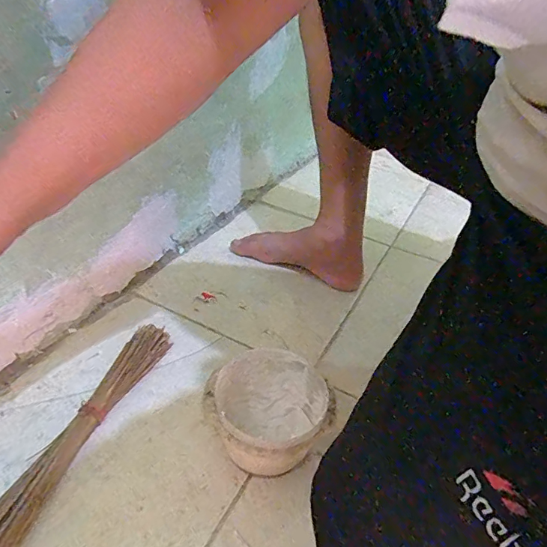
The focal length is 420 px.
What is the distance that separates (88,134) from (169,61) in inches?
3.32

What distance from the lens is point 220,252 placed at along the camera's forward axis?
2.555 feet

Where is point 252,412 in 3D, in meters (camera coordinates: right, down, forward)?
(-0.026, 0.166, 0.502)

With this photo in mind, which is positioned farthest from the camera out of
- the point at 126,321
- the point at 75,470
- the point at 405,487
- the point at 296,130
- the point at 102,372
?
the point at 296,130

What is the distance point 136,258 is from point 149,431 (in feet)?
0.974

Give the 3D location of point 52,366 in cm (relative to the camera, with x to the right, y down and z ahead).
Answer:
(-28.6, 12.0, 54.3)

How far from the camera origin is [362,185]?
0.659 meters

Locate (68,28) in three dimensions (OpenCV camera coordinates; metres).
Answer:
(-0.218, -0.261, 0.447)

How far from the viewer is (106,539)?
39.3cm

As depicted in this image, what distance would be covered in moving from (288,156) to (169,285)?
1.722 feet

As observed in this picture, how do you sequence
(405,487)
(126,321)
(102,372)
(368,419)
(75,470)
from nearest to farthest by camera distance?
(405,487) → (368,419) → (75,470) → (102,372) → (126,321)

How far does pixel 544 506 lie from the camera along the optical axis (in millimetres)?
219

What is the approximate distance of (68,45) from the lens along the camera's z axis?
454 mm

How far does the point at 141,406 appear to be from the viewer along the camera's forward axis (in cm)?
50.6

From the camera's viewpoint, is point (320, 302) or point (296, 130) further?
point (296, 130)

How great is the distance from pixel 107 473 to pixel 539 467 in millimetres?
395

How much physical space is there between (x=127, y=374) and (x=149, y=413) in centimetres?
5.6

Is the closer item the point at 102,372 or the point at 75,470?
the point at 75,470

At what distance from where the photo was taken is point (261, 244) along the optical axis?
758 millimetres

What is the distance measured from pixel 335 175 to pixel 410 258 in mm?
270

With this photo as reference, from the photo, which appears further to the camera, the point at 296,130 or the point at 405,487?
the point at 296,130

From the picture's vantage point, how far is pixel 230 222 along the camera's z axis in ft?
2.846

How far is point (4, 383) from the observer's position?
515mm
